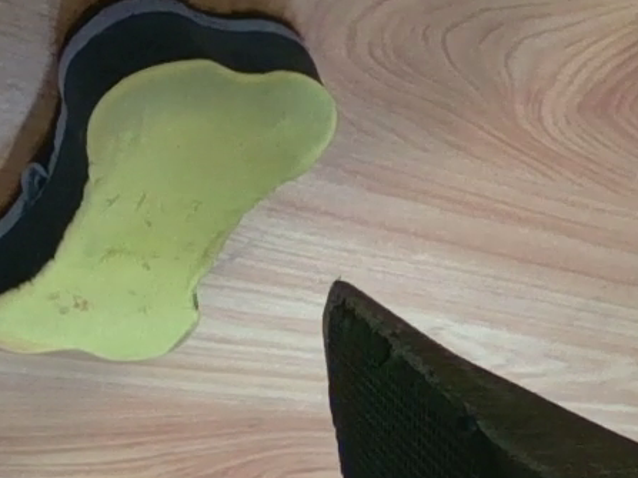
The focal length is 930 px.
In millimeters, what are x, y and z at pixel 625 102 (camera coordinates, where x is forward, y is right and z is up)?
(183, 54, 25)

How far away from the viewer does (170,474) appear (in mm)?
262

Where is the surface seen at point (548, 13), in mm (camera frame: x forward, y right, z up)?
(159, 36, 37)

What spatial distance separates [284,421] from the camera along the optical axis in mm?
253

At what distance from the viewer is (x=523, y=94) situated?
173mm

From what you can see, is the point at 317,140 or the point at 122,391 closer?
the point at 317,140

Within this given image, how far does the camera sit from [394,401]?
118mm

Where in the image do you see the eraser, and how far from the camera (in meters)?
(163, 180), 0.135 meters

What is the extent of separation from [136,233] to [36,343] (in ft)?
0.11

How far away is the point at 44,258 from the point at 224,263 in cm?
5.1

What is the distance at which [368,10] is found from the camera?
146 millimetres

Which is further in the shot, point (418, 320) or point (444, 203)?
point (418, 320)

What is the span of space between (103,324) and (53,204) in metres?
0.03

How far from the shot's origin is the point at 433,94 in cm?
16.6

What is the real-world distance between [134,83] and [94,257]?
1.39 inches

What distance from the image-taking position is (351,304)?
0.14 m

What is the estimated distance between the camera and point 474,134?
17.8 cm

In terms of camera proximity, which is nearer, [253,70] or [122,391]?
[253,70]
